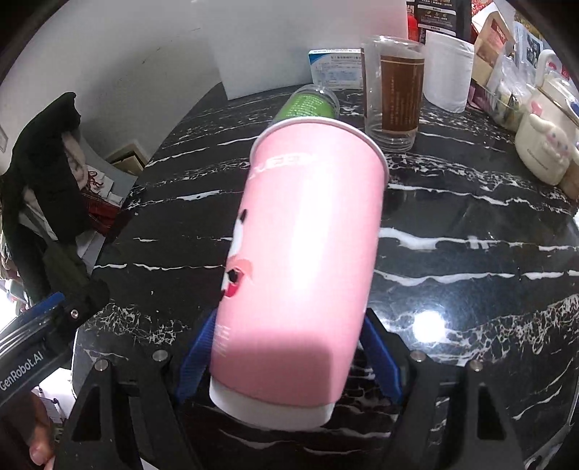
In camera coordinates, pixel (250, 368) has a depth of 73mm.
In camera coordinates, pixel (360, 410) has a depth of 102mm.
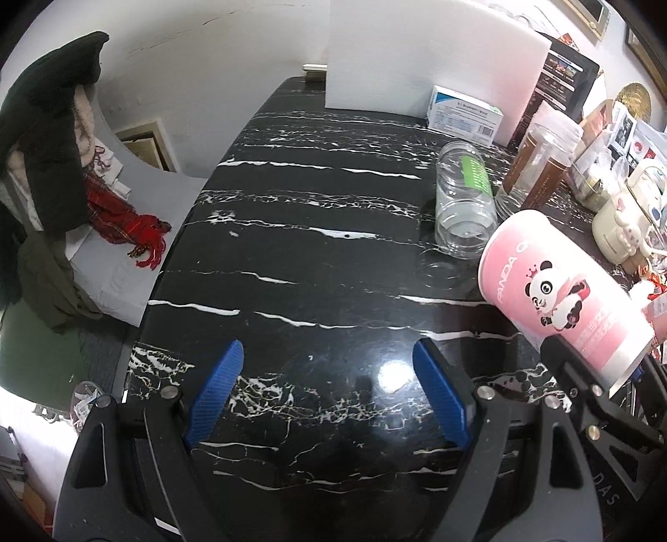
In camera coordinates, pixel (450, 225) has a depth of 191mm.
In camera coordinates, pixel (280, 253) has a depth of 215mm.
